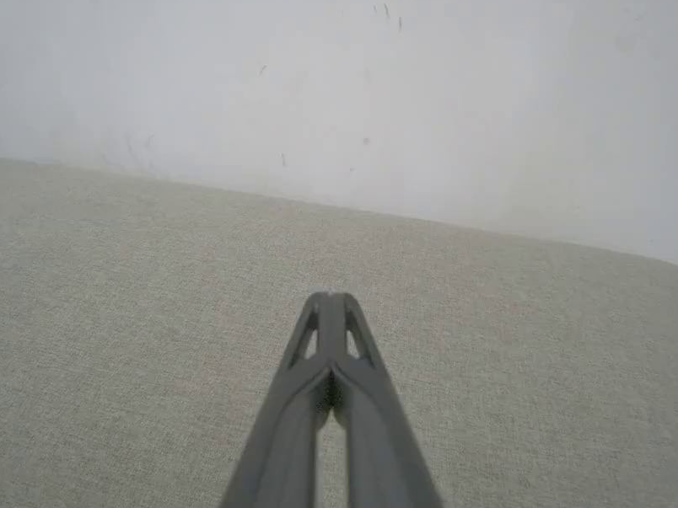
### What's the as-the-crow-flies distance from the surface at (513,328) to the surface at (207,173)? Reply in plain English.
Looks like 0.540 meters.

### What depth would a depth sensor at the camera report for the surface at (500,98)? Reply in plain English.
0.542 meters or so.

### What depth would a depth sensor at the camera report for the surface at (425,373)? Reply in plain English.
That's 0.280 meters.

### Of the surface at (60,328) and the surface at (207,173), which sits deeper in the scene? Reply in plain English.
It's the surface at (207,173).

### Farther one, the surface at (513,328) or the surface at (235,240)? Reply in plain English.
I think the surface at (235,240).

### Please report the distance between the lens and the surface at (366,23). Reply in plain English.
About 0.530 meters.

